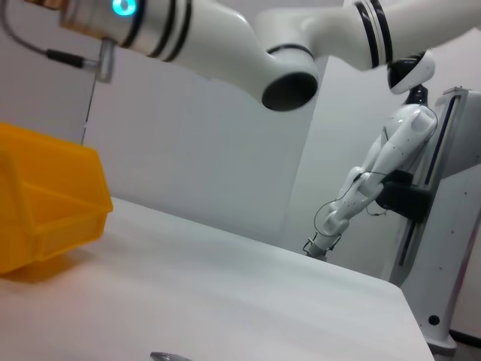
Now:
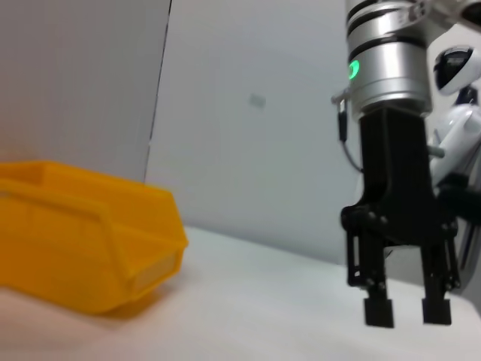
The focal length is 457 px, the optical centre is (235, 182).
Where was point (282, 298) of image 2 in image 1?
[211, 272]
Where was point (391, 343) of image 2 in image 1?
[315, 319]
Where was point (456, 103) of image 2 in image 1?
[406, 102]
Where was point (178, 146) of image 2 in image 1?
[118, 115]
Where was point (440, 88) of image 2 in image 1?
[391, 86]
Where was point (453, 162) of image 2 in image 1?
[398, 159]
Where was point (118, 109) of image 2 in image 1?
[51, 67]
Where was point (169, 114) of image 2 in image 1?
[110, 80]
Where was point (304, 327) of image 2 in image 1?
[228, 300]
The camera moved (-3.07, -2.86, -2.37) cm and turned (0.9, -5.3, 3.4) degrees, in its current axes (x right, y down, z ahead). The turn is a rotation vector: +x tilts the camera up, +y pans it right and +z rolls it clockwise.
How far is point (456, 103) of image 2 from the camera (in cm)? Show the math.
Match in image 1: (406, 102)
Lens distortion: small
With the camera's turn undone = (406, 102) rotated by (-0.9, 5.3, -3.4) degrees = (450, 95)
Shift in y = 95 − 103 = -8 px, too small to triangulate
Depth by eye ≈ 190.6 cm
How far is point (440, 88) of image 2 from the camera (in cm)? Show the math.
Match in image 1: (391, 86)
Lens distortion: small
With the camera's turn undone = (391, 86) rotated by (-0.9, 5.3, -3.4) degrees = (433, 79)
Shift in y = 79 − 88 = -9 px, too small to triangulate
Depth by eye ≈ 190.5 cm
